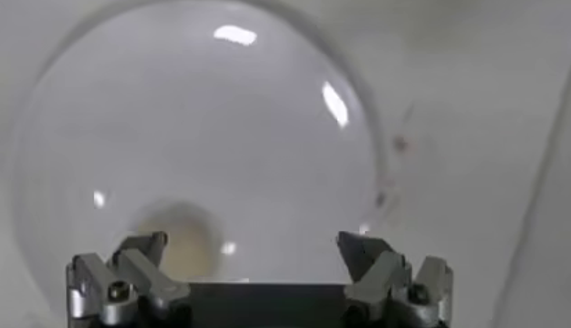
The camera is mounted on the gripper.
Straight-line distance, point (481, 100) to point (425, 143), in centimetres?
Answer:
7.1
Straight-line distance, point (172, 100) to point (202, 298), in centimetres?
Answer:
26.3
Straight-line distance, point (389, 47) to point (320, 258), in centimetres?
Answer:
20.6
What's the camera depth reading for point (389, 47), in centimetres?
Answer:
43.4
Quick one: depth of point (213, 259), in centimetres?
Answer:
41.2
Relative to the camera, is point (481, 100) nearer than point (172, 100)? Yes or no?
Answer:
No.
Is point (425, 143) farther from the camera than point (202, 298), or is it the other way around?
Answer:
point (425, 143)
